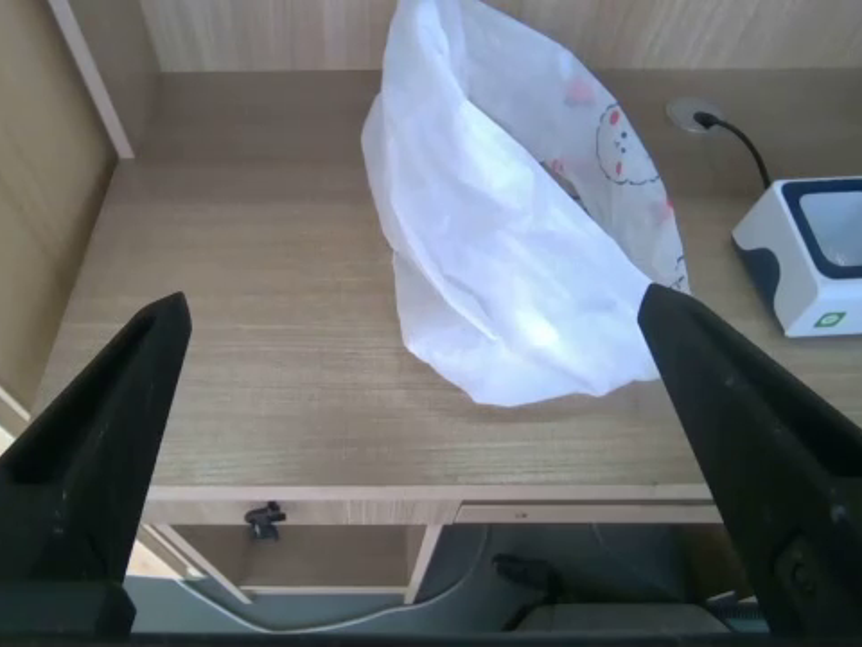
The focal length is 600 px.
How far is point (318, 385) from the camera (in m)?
0.434
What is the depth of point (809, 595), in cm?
7.9
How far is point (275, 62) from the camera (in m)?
0.630
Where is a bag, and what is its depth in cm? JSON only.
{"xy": [519, 234], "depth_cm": 38.3}
